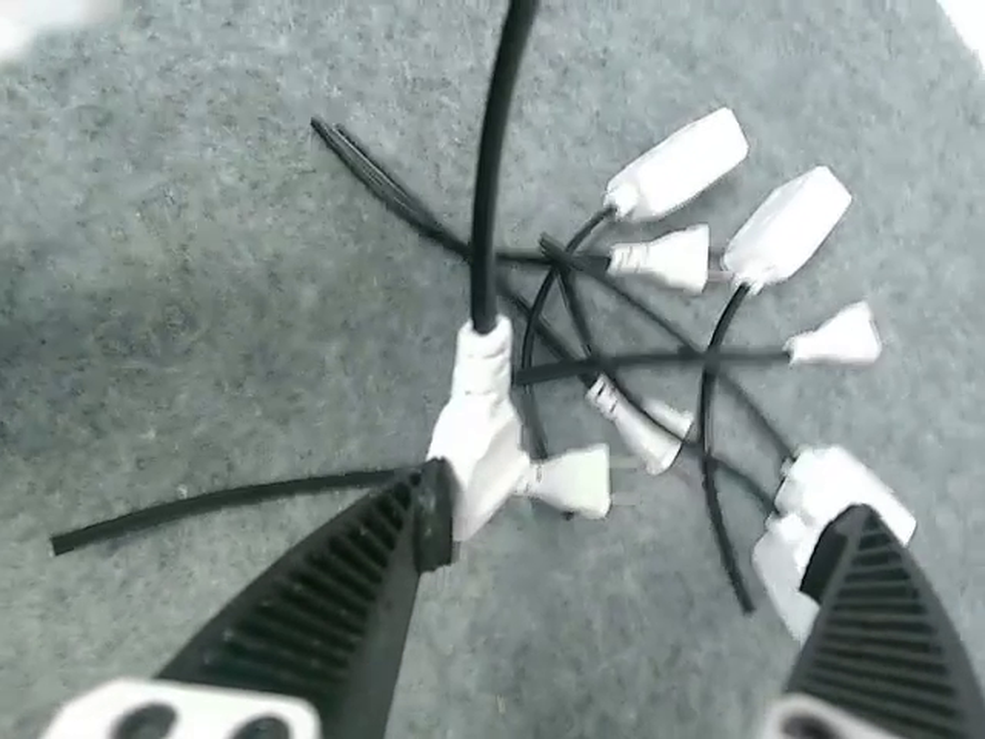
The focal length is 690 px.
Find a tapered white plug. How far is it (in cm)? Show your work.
Pixel: (710, 147)
Opposite edges: (616, 212), (739, 127)
Apparent size = sqrt((739 - 616)^2 + (212 - 127)^2) = 150 px
True size ≈ 5.8 cm
Depth = focal length * true size / apparent size = 690 * 5.8 / 150 = 26.7 cm
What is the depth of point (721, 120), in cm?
26.3
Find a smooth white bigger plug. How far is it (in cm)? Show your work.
Pixel: (802, 211)
Opposite edges: (739, 283), (834, 175)
Apparent size = sqrt((834 - 739)^2 + (283 - 175)^2) = 144 px
True size ≈ 5.8 cm
Depth = focal length * true size / apparent size = 690 * 5.8 / 144 = 27.8 cm
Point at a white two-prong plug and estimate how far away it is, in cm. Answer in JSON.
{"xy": [477, 438], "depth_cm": 13.5}
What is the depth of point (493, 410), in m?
0.137
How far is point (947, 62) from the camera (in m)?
0.368
